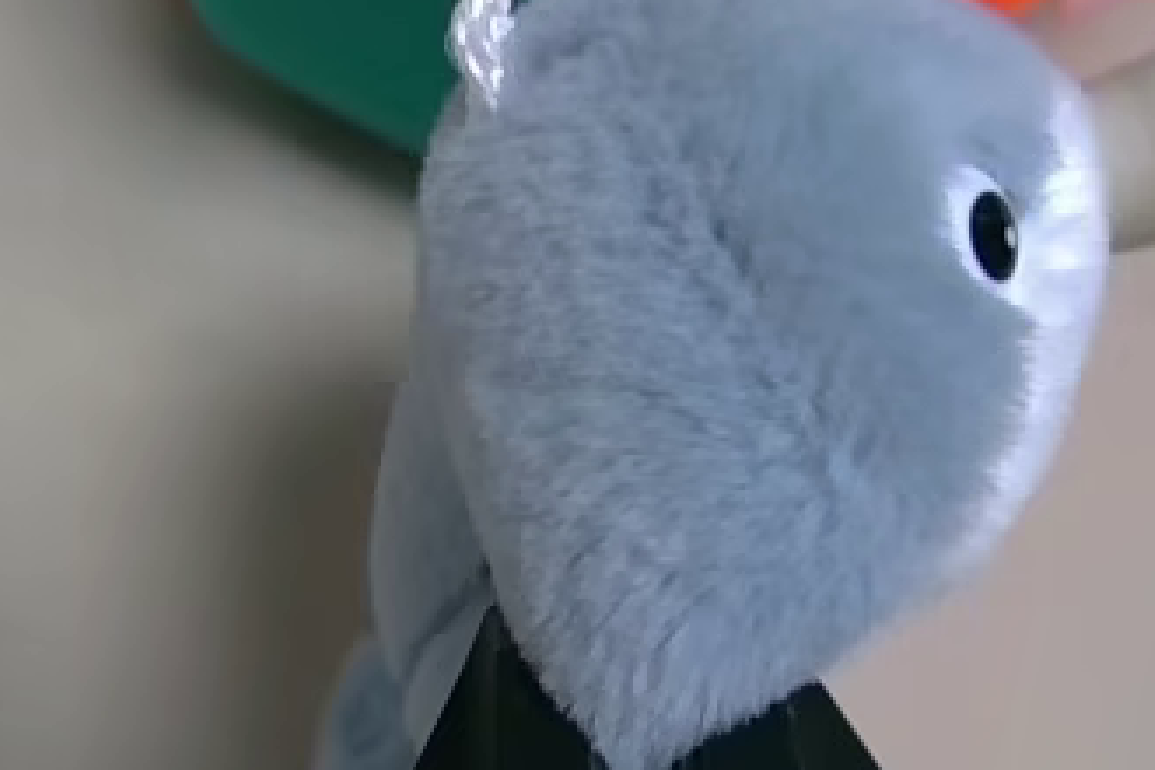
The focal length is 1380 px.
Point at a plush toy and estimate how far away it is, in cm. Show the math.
Pixel: (782, 218)
Endpoints: (422, 196), (934, 592)
Size in pixels = √((934 − 422)² + (592 − 196)²) = 647 px
True size ≈ 4.6 cm
Distance from the camera = focal length × true size / size in pixels = 1380 × 4.6 / 647 = 9.8 cm
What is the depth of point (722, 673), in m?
0.092
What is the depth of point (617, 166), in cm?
9.5
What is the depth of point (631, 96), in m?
0.096
